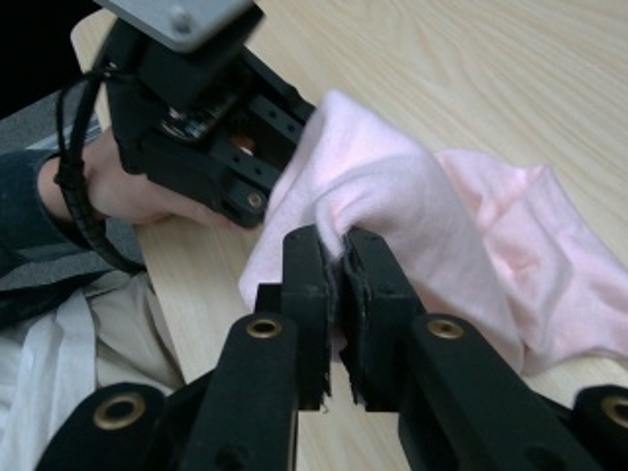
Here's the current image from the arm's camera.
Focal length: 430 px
Question: Please report the distance between the lens and the point at column 216, row 340.
Answer: approx. 23.9 centimeters

Question: Length of the straight line joining the point at column 65, row 340 and the point at column 216, row 340?
Answer: approx. 12.4 centimeters

Question: What is the depth value of the point at column 295, row 330?
Answer: approx. 6.9 centimeters

Question: I want to know how far the point at column 65, row 340 is from the camera.
Answer: approx. 28.4 centimeters

Question: What distance separates the point at column 395, row 375 from the camera?
Answer: approx. 7.8 centimeters

Question: Distance from the point at column 128, row 293 to the point at column 395, row 375?
Answer: approx. 28.7 centimeters

